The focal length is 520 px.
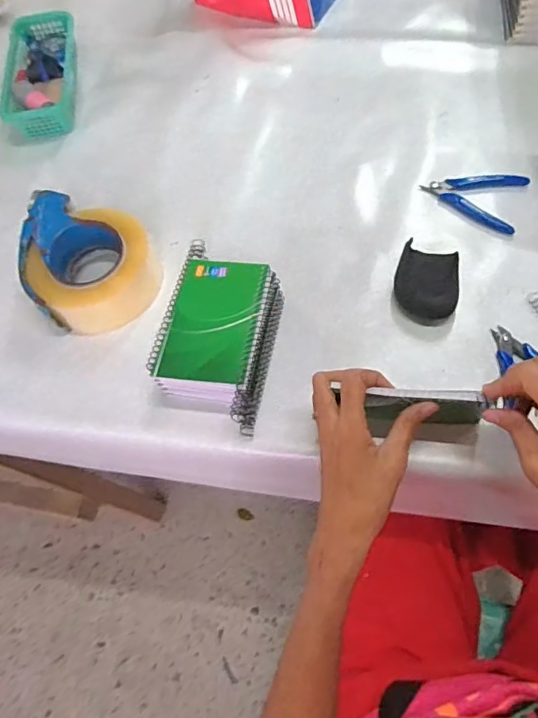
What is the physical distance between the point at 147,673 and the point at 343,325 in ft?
3.023

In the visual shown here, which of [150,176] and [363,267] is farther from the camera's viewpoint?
[150,176]

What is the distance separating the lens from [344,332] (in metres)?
0.521

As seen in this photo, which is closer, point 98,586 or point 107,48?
point 107,48

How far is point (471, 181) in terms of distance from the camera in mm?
585

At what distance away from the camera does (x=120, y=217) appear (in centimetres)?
55.3

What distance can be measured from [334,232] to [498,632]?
1.614ft

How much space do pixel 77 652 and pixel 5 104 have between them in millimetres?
1003

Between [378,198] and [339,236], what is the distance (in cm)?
6.9

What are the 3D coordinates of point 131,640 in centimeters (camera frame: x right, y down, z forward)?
(-26.9, 56.3, 112.6)

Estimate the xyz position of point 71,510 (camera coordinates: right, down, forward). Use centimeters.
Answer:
(-37.8, 28.9, 108.4)

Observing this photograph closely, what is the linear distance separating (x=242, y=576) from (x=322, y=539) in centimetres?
80.8

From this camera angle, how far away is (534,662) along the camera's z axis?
52.8 cm

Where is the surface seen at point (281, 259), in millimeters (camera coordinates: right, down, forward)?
(16, -110, 565)

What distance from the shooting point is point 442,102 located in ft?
2.158

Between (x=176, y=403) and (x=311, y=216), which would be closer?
(x=176, y=403)

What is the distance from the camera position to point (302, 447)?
491 millimetres

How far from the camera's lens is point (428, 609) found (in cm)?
55.6

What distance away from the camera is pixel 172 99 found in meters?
0.691

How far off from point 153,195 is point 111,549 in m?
0.863

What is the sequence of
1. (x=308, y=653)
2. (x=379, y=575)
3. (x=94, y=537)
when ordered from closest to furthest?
(x=308, y=653), (x=379, y=575), (x=94, y=537)

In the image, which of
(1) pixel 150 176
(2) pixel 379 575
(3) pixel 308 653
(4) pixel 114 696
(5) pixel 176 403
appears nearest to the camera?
(3) pixel 308 653

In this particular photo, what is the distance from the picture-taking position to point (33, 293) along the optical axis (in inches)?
20.95
